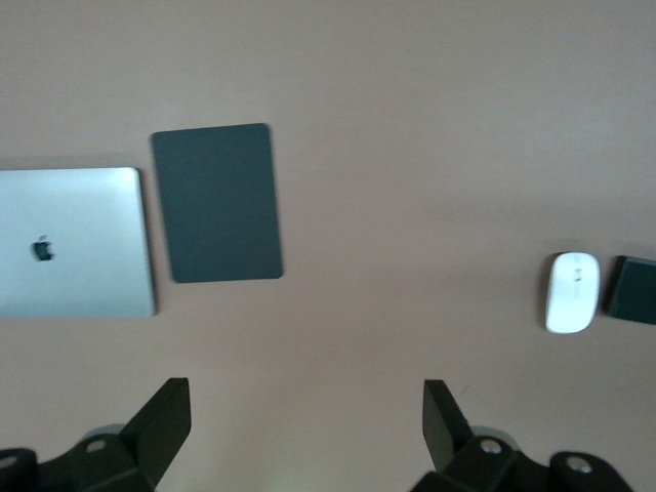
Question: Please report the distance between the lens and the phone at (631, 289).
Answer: 524 mm.

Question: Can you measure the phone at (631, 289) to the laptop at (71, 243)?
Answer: 767 mm.

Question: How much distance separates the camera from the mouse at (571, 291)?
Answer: 516 mm.

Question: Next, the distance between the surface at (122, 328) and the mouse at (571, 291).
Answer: 629 mm.

